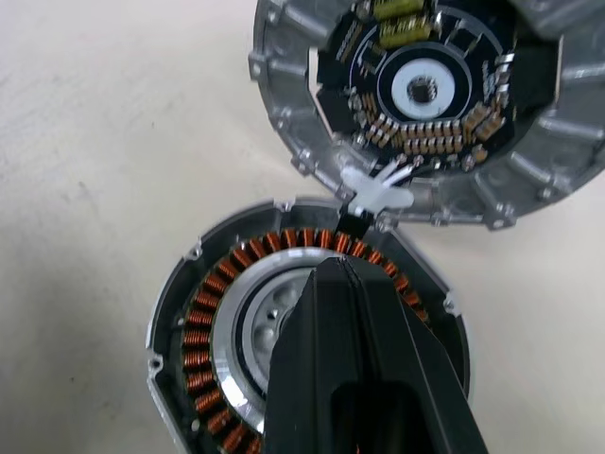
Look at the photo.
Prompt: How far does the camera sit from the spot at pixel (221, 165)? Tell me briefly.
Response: Along the camera's viewing axis, the spot at pixel (221, 165) is 17.0 cm out.

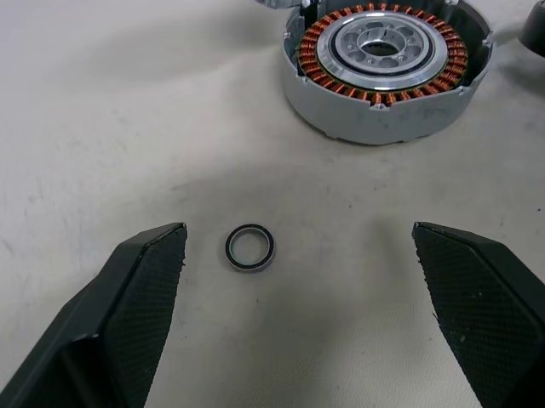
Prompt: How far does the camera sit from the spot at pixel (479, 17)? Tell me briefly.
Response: Along the camera's viewing axis, the spot at pixel (479, 17) is 14.9 cm out.

